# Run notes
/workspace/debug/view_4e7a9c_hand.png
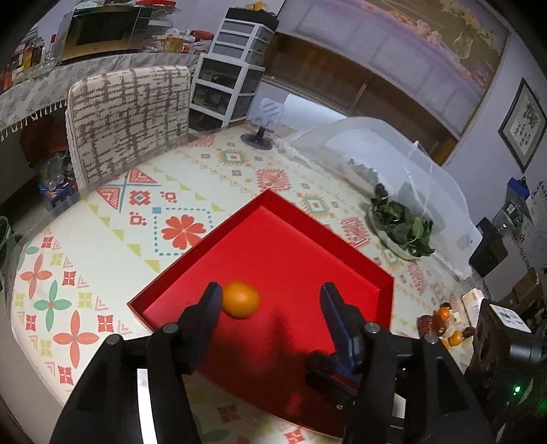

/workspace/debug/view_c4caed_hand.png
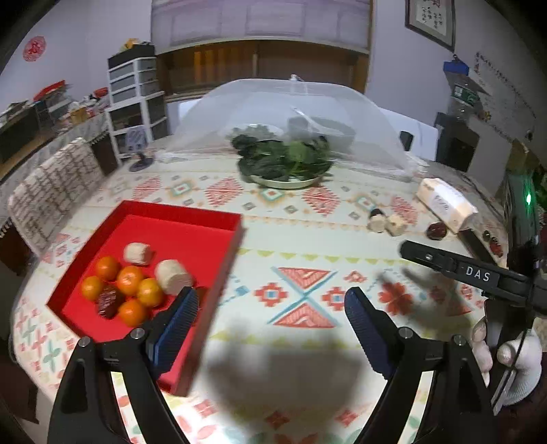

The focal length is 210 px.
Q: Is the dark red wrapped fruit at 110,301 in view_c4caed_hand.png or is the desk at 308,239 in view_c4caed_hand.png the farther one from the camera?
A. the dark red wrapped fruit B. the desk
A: B
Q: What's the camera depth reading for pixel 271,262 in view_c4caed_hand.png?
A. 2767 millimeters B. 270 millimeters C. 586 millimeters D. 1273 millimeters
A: B
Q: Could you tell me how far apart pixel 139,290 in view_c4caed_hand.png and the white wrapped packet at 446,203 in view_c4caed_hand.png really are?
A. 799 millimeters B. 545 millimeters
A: B
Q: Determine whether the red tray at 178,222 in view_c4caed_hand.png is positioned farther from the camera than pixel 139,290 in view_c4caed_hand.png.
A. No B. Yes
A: B
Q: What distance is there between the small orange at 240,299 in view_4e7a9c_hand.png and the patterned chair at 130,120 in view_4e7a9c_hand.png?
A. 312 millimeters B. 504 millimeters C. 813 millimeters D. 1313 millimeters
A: B
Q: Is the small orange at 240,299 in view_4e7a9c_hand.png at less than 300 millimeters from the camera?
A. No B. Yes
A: B
